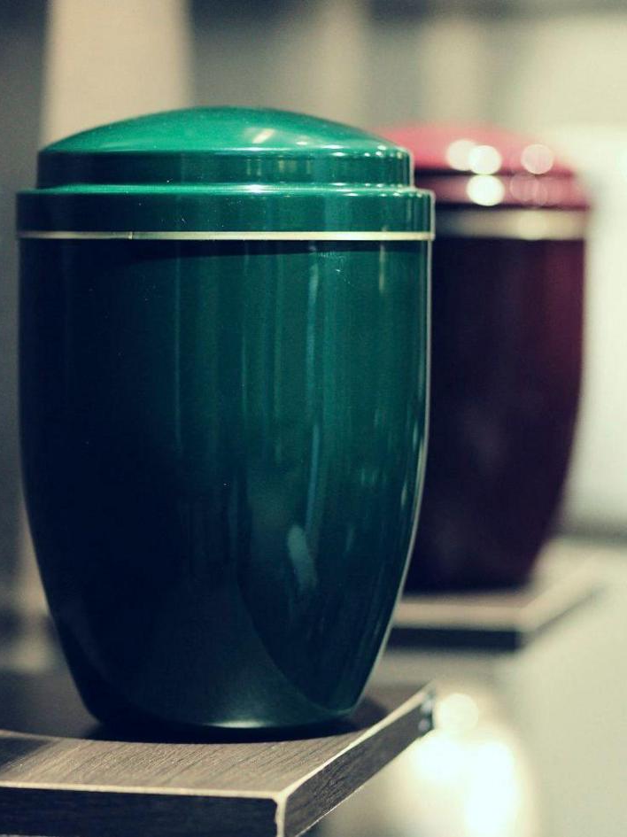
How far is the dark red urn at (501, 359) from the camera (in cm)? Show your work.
Edge pixels: (486, 130), (507, 591)
Physical size: about 24.4 cm
Apparent size = sqrt((507 - 486)^2 + (591 - 130)^2) = 461 px
Focal length: about 3570 px
Depth = focal length * physical size / apparent size = 3570 * 24.4 / 461 = 189.0 cm
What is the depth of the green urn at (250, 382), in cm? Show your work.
Edge pixels: (226, 108), (226, 730)
Physical size: about 26.8 cm
Apparent size = 730 - 108 = 622 px
Depth = focal length * physical size / apparent size = 3570 * 26.8 / 622 = 153.8 cm
